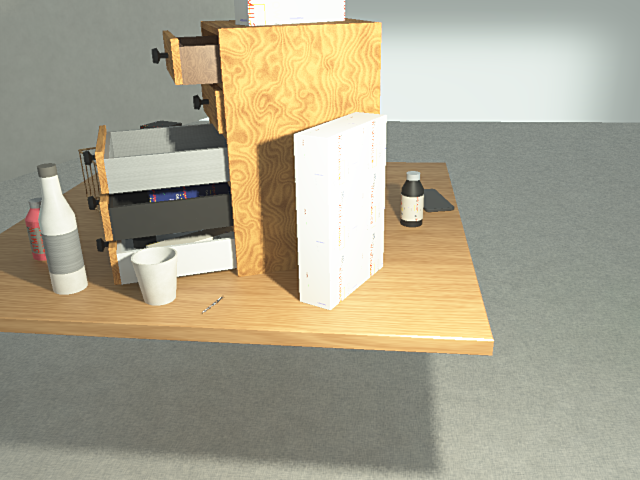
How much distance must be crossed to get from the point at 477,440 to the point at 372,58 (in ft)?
3.640

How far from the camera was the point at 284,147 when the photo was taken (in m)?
1.075

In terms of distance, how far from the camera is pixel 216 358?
205.5 cm

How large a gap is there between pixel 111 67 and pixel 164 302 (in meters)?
4.140

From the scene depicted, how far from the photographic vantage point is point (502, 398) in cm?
182.8

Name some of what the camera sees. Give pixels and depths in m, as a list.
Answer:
- box (339, 206): 0.976 m
- phone (435, 202): 1.483 m

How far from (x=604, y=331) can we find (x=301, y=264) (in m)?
1.579

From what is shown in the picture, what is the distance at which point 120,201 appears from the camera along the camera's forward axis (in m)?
1.252

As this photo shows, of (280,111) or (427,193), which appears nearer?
(280,111)

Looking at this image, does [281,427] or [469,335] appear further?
[281,427]

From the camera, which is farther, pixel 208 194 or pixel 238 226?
pixel 208 194

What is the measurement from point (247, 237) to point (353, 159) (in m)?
0.262

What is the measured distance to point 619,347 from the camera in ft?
6.787

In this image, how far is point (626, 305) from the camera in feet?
7.655

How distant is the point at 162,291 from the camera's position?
1035 mm

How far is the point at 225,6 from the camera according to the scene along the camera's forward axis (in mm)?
5825

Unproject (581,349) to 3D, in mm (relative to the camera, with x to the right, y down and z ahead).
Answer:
(890, 373, 2062)

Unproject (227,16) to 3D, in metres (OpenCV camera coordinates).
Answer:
(-0.897, -2.167, 5.877)
